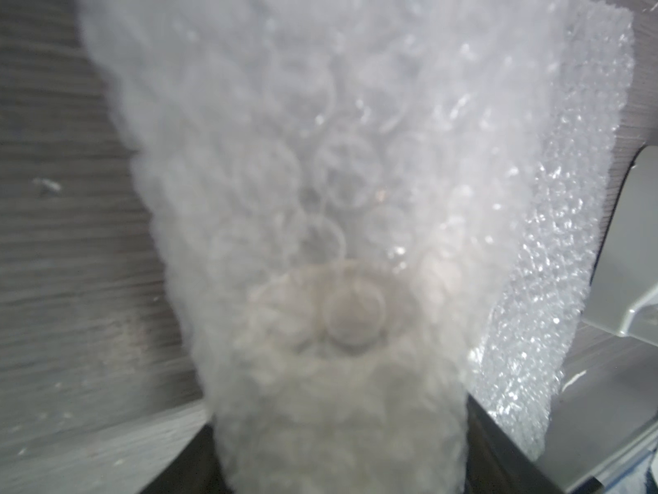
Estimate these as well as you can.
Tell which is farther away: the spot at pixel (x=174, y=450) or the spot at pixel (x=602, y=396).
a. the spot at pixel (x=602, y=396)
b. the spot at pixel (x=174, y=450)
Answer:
a
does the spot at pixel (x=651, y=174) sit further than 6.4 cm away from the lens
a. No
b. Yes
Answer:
b
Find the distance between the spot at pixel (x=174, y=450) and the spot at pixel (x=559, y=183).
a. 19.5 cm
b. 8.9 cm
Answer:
a
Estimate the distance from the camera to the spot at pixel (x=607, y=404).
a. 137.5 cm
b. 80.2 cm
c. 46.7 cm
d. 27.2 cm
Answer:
d
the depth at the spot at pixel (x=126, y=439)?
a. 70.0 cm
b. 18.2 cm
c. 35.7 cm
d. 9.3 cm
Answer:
d
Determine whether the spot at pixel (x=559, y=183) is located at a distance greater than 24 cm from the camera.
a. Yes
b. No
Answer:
b
